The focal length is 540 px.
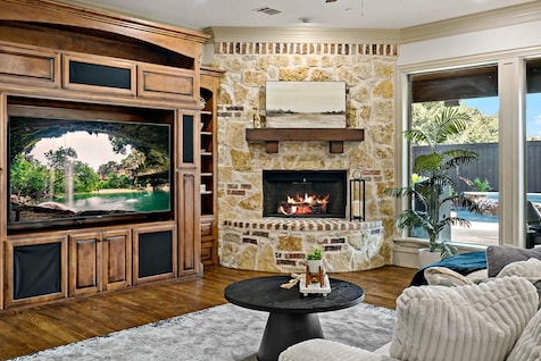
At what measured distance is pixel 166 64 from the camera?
235 inches

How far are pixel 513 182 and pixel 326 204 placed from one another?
2.11 meters

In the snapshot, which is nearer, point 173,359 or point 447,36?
point 173,359

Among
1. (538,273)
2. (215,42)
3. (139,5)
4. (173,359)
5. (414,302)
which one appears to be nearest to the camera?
(414,302)

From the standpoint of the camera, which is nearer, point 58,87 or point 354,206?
point 58,87

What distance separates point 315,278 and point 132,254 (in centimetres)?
248

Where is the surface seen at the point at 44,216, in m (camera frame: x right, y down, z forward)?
(-1.98, 0.31, 4.74)

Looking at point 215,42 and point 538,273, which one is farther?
point 215,42

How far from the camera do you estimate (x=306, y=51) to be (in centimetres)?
633

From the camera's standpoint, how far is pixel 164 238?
544 cm

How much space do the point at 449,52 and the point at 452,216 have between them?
1829 mm

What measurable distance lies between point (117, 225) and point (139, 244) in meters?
0.32

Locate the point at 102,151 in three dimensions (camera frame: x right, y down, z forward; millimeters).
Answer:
(-1596, -277, 5130)

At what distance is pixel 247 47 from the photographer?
6.35 meters

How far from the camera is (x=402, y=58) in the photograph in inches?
249

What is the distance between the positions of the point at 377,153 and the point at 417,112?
0.69 metres

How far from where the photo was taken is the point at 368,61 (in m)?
6.36

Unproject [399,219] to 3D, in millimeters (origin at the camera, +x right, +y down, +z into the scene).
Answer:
(1493, 453, 6210)

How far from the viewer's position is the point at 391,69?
6.37 metres

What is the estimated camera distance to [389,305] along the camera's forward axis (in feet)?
14.9

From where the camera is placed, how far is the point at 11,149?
14.8ft

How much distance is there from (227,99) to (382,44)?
1.95 meters

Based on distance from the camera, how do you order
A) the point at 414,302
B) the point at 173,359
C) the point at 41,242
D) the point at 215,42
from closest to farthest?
the point at 414,302
the point at 173,359
the point at 41,242
the point at 215,42
